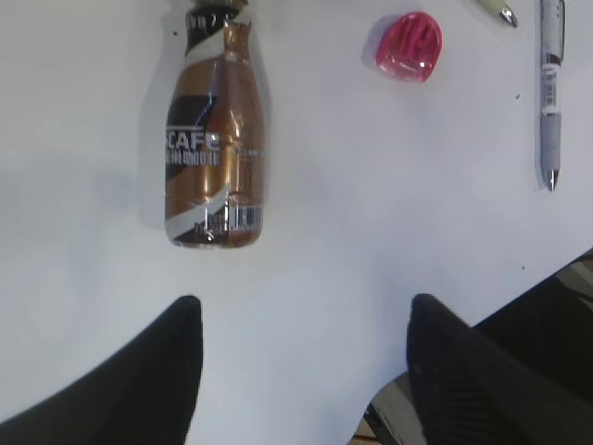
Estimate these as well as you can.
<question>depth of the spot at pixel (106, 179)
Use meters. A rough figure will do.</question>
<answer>0.30 m</answer>
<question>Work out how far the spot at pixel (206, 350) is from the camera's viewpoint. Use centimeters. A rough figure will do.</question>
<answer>32 cm</answer>
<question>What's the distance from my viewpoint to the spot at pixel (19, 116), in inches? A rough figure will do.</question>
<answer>11 in</answer>
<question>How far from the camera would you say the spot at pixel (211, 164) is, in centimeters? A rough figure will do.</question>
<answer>25 cm</answer>
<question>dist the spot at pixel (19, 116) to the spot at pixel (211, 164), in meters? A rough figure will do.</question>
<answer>0.14 m</answer>
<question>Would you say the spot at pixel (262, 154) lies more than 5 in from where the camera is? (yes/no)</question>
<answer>Yes</answer>
